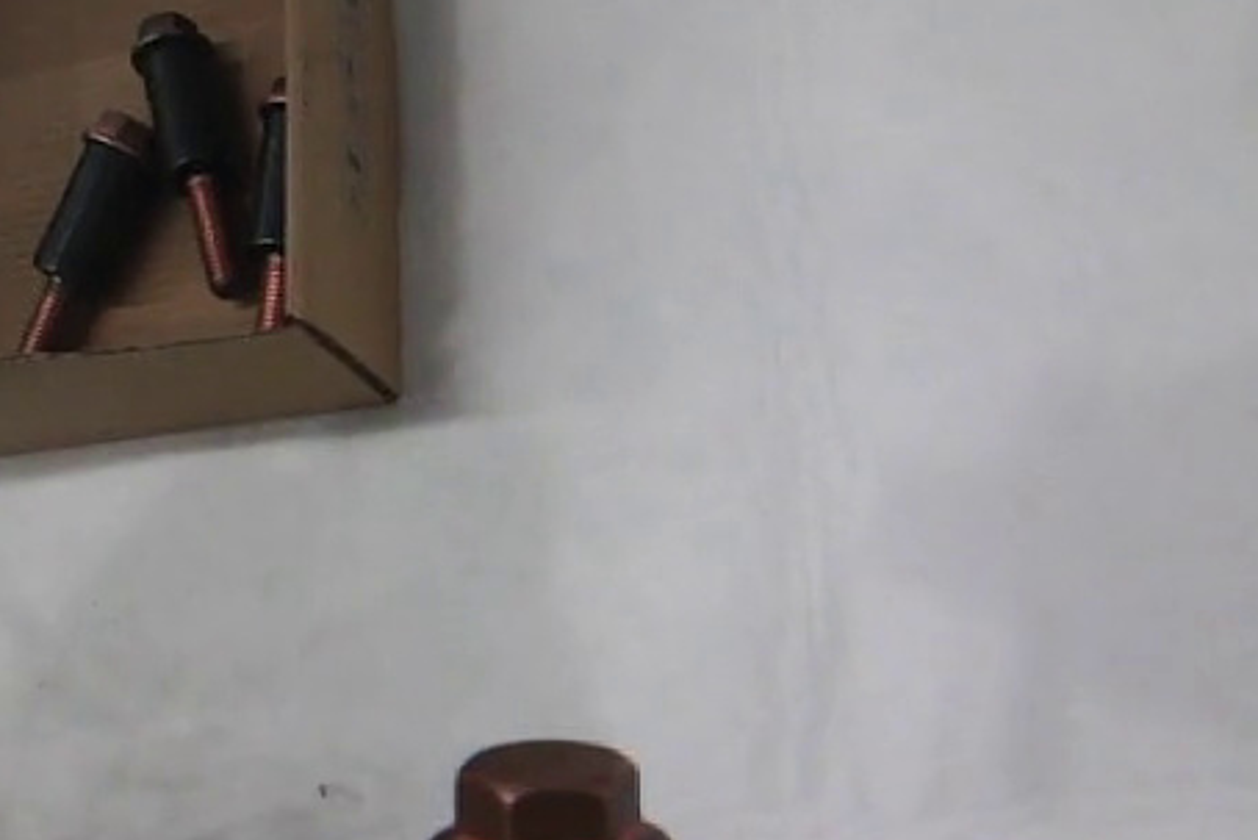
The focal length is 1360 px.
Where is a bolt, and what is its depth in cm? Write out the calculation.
Pixel: (175, 56)
Edges: (166, 162), (232, 142)
Span in pixels = sqrt((232 - 166)^2 + (162 - 142)^2) = 69 px
True span: about 1.6 cm
Distance from the camera = focal length * true span / span in pixels = 1360 * 1.6 / 69 = 31.5 cm
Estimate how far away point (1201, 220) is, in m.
0.272
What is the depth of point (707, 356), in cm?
29.4
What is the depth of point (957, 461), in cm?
27.6
